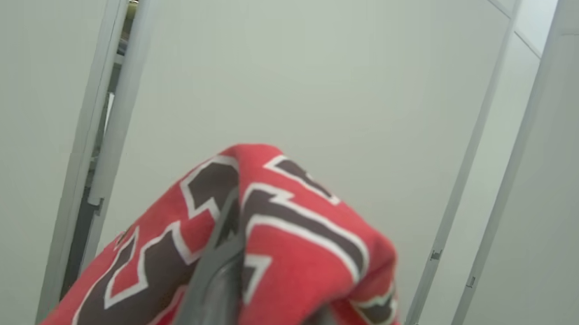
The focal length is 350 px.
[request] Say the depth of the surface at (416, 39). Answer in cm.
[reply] The camera is 93.7 centimetres from the surface at (416, 39).
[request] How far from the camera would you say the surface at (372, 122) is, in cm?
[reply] Roughly 91.1 centimetres from the viewpoint.
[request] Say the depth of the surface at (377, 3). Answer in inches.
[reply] Somewhere near 32.9 inches.
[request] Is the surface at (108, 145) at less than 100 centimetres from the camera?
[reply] Yes
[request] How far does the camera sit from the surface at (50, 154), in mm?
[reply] I'd estimate 517 millimetres.
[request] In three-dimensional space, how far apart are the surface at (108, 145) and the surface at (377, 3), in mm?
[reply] That's roughly 676 millimetres.
